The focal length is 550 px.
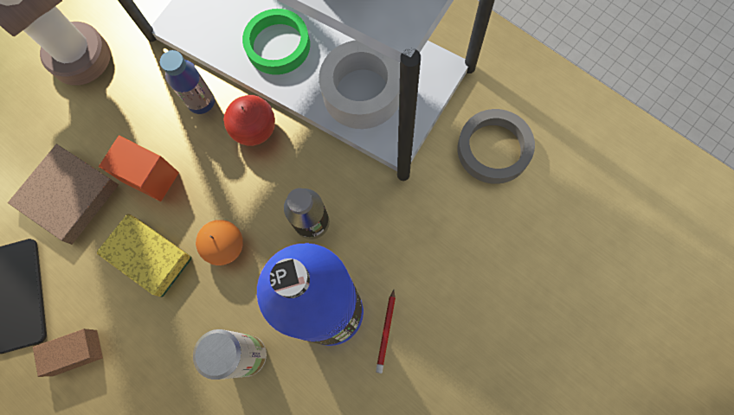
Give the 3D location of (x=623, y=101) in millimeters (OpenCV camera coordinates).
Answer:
(374, -155, 795)

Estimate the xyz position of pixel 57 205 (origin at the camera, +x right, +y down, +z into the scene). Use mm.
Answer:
(-432, -3, 761)

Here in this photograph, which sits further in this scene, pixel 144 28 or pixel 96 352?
pixel 144 28

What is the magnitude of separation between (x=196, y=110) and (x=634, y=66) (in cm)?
152.3

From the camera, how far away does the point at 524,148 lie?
757 mm

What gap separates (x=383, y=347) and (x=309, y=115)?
1.124 ft

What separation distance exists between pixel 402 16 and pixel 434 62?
0.326 meters

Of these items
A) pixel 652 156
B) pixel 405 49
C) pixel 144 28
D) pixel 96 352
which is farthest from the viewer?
pixel 144 28

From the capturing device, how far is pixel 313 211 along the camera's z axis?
678 mm

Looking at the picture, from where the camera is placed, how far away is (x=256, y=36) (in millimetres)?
831

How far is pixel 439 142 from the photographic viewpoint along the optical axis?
2.593 ft

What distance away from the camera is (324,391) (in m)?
0.703

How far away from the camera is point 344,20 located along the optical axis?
19.37 inches

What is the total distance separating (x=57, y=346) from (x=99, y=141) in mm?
300

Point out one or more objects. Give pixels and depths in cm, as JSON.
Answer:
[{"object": "sponge", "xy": [144, 255], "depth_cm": 73.2}, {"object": "box", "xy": [67, 353], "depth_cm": 69.7}, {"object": "pencil", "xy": [385, 333], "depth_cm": 71.2}, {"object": "bottle", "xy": [187, 82], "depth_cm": 73.9}]

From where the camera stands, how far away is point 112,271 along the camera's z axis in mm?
759

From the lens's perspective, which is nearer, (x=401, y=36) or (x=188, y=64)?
(x=401, y=36)

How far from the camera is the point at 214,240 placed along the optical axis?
2.317 feet
